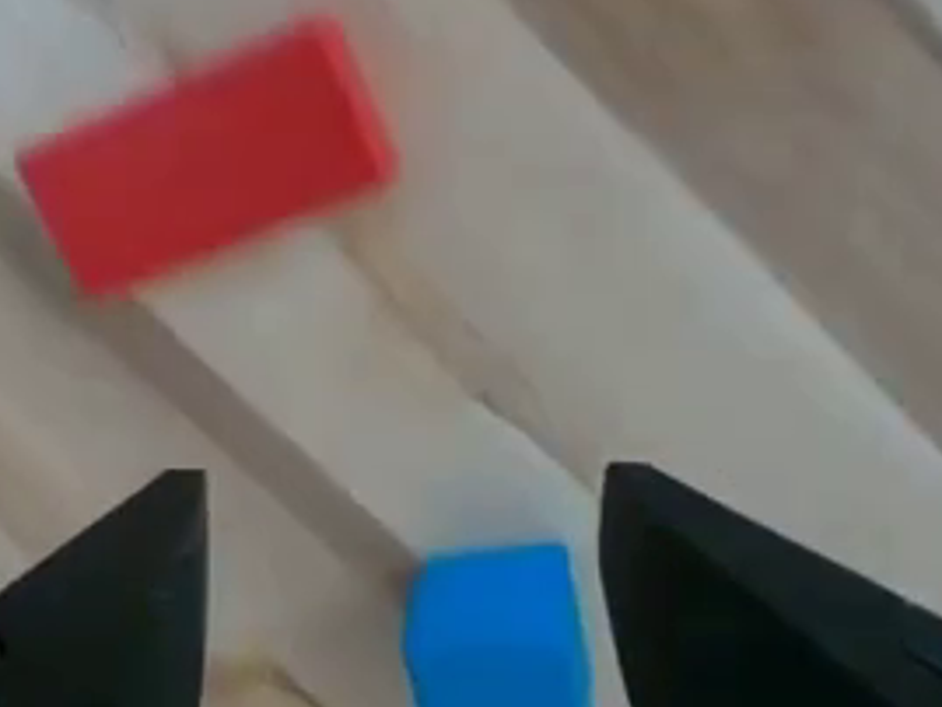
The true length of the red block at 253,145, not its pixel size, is 0.063 meters.
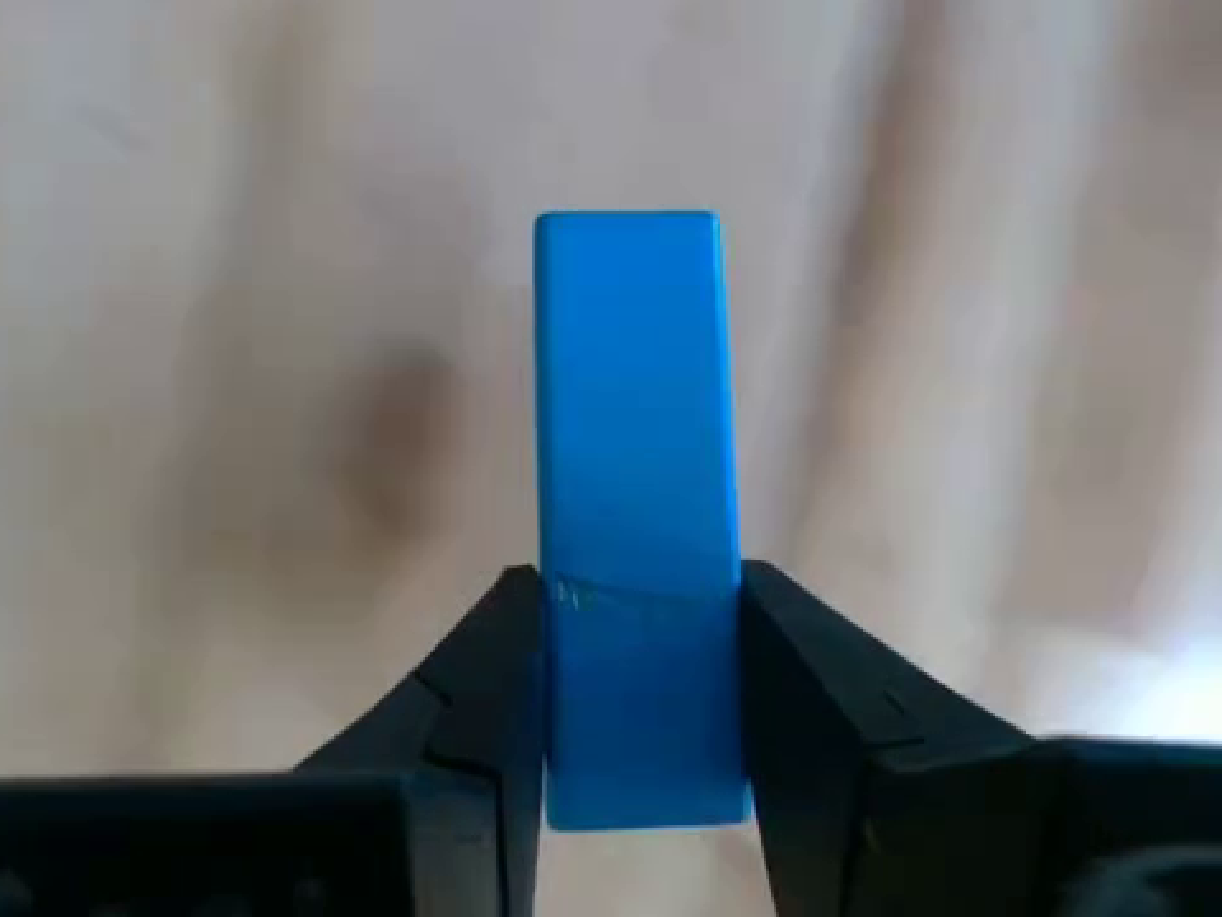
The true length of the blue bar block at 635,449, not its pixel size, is 0.069 meters.
